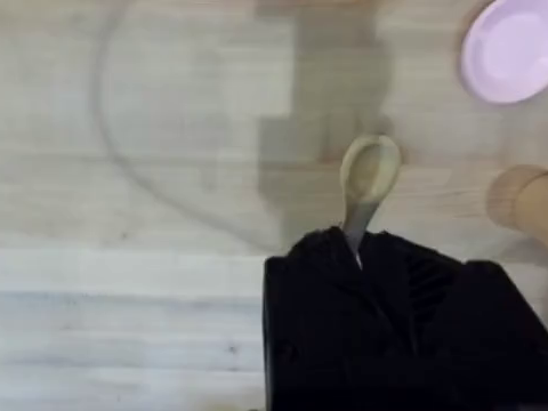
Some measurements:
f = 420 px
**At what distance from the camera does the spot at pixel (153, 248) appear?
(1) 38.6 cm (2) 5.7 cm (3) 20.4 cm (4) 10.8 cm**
(1) 38.6 cm

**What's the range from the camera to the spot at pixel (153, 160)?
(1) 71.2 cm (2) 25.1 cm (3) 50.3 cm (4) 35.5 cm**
(4) 35.5 cm

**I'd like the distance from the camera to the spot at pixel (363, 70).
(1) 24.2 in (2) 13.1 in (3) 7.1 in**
(2) 13.1 in

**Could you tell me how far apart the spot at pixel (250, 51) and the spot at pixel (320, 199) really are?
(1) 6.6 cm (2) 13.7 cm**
(2) 13.7 cm

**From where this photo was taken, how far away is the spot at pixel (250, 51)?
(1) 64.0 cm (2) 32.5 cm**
(2) 32.5 cm

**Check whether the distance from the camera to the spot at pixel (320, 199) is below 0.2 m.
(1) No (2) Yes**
(1) No

